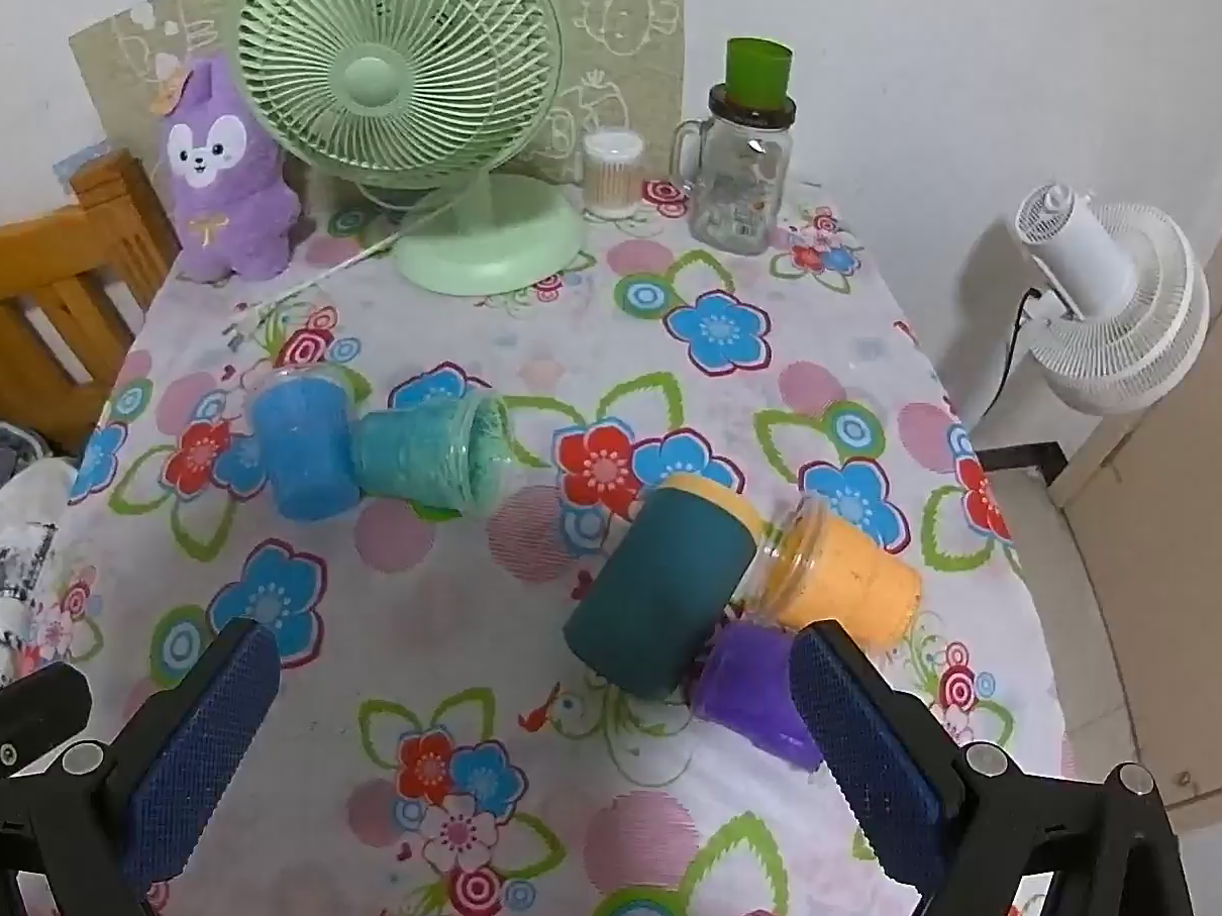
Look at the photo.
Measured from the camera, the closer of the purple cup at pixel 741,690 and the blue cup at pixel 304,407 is the purple cup.
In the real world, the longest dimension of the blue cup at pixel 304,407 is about 3.8 in.
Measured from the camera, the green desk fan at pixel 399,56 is 11.6 in away.
